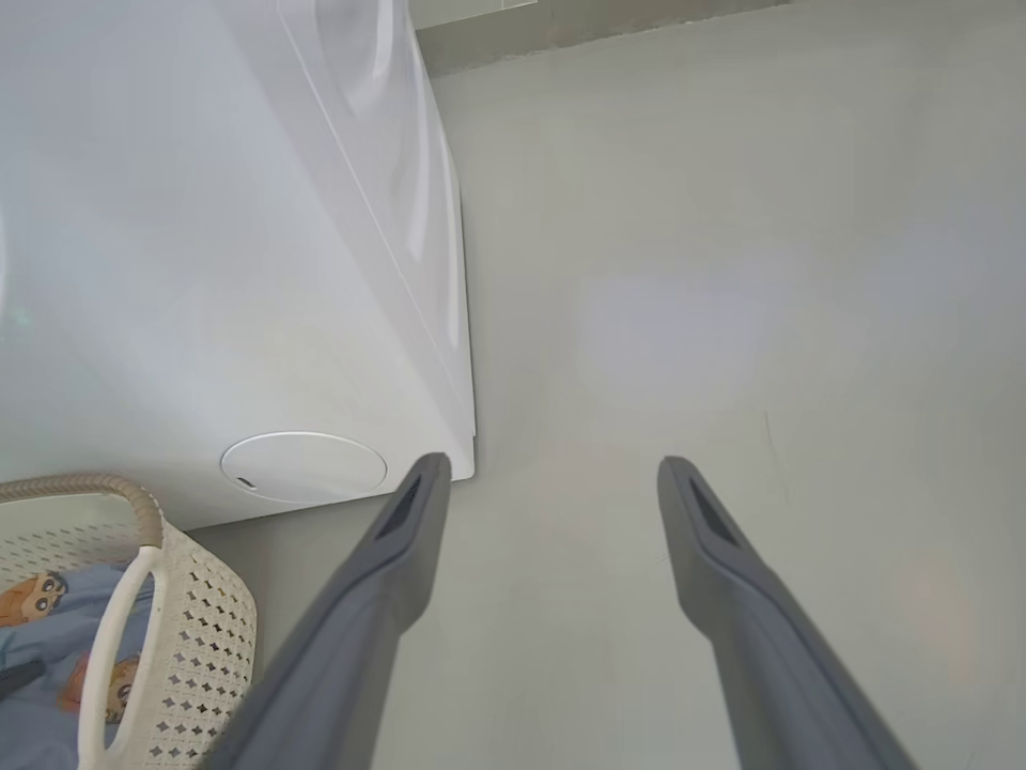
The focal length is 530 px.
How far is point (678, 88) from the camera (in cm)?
69.8
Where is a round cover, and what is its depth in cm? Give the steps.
Position in the image: (301, 467)
Edges: (221, 469), (386, 469)
Size in the image = 386 - 221 = 165 px
True size: about 10.3 cm
Depth = focal length * true size / size in the image = 530 * 10.3 / 165 = 33.1 cm
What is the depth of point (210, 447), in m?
0.315
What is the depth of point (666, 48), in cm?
76.7
